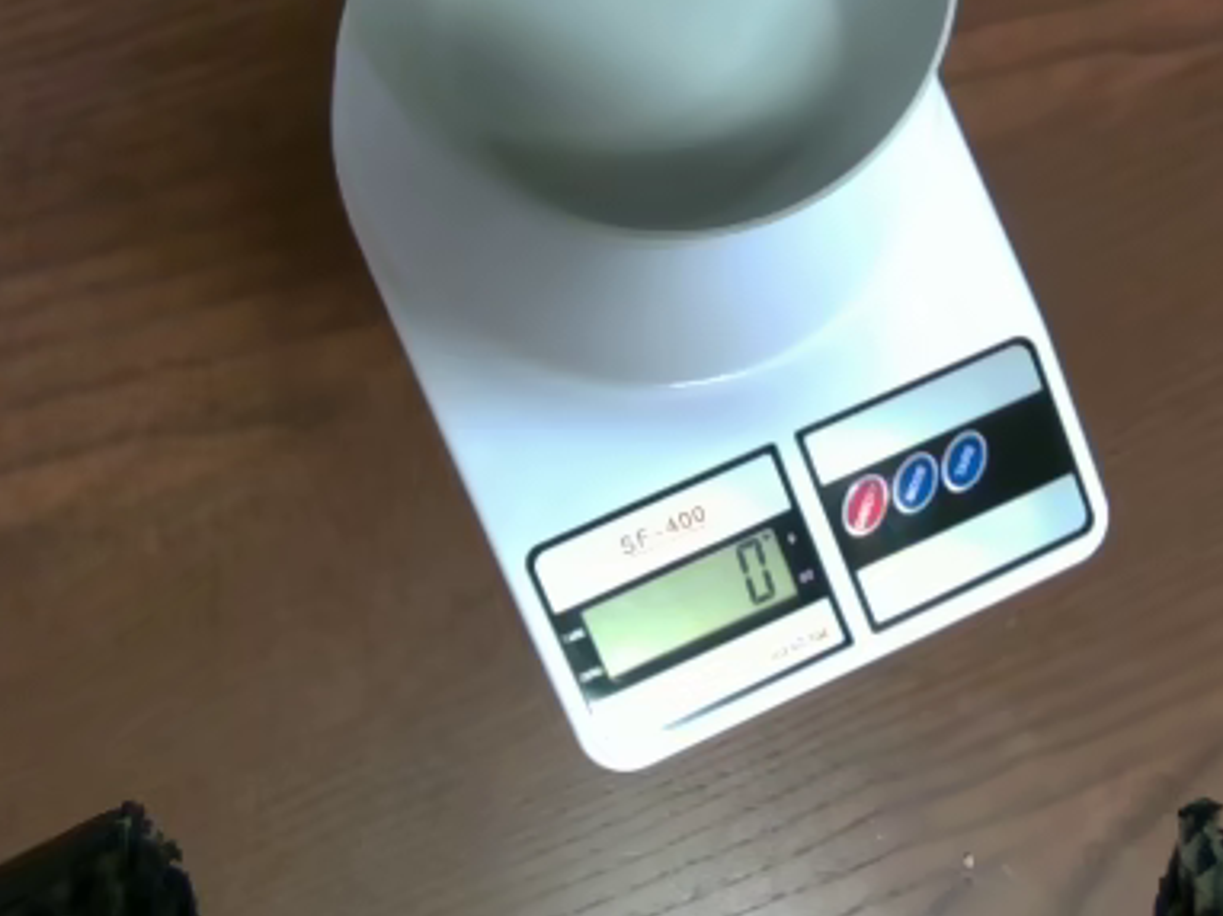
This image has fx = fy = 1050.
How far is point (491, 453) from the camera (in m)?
0.249
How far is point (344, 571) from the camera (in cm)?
26.6
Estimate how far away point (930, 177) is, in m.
0.265
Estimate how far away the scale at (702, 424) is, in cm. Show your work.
Actual size: about 15.0 cm
Opposite edges: (440, 422), (984, 187)
Apparent size = sqrt((984 - 440)^2 + (422 - 187)^2) = 593 px
Distance = focal length * actual size / apparent size = 1050 * 15.0 / 593 = 26.6 cm
